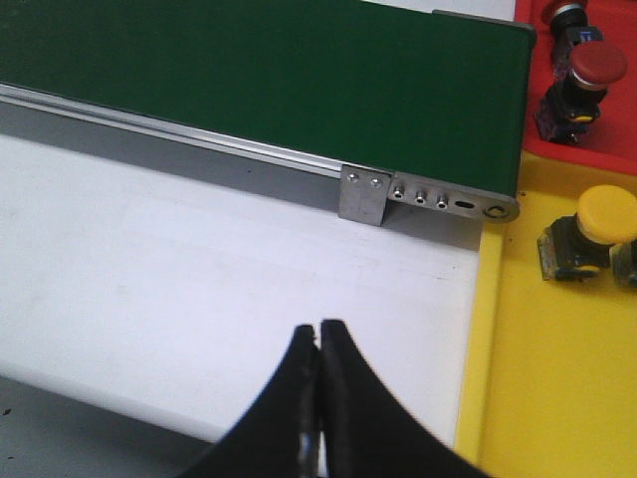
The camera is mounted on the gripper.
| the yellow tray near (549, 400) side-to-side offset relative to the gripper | Right 14.4 centimeters |
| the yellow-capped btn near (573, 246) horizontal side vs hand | Right |
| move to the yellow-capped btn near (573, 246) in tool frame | Right 16.0 centimeters, then down 5.1 centimeters, then forward 19.3 centimeters |
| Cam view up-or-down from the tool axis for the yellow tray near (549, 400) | Down |
